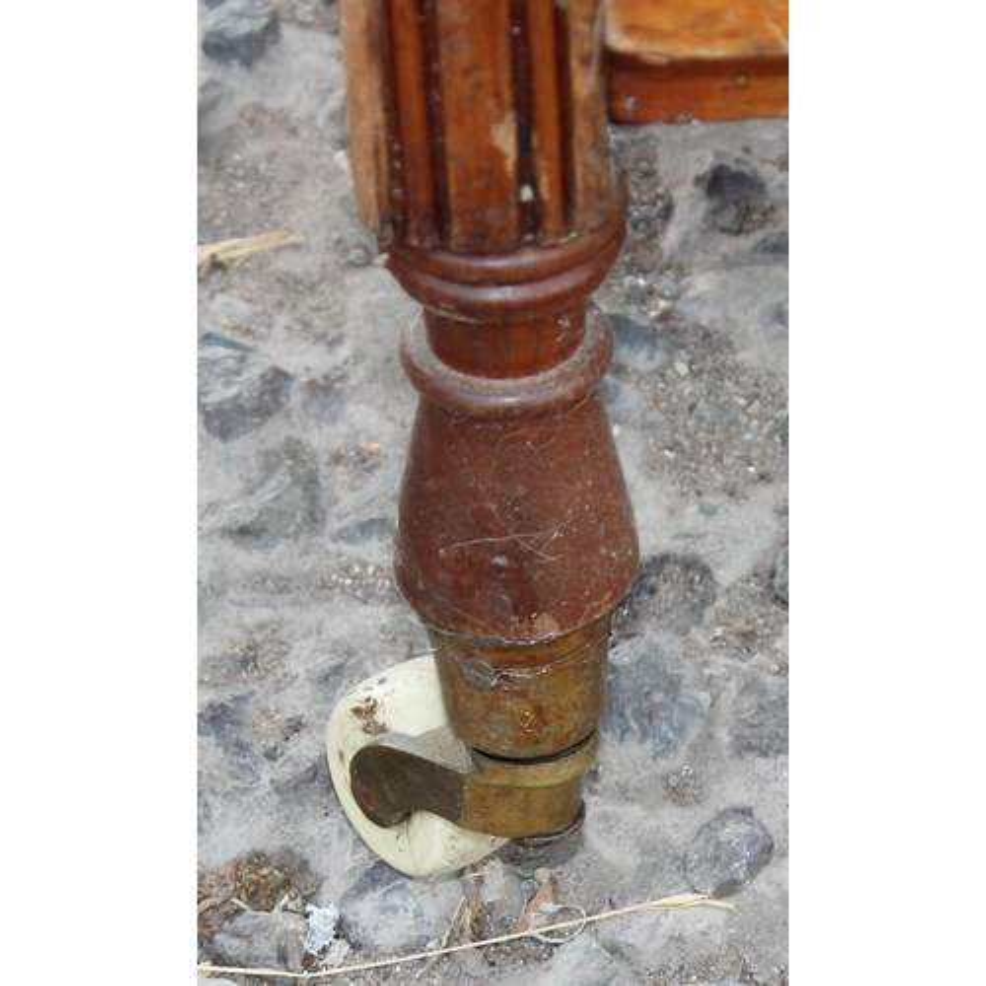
1. Work out how far the dry grass stem at column 486, row 941 is from the caster bracket at column 470, row 785. A rough figure will do. Spell it out.
Six centimetres.
2. How far away does the caster bracket at column 470, row 785 sit from the point where this was shot? A rough figure will do. Spell it out.
Fifty-seven centimetres.
3. What's the straight distance from the white ceramic caster wheel at column 411, row 718 over to point column 377, row 115? A rough figure will do. Spell it out.
Nineteen centimetres.
4. I'd like the distance from the camera to the white ceramic caster wheel at column 411, row 718. A rough figure will do. Spell it out.
Sixty centimetres.
5. closest to cam between the dry grass stem at column 486, row 941 and point column 421, row 121?
Point column 421, row 121.
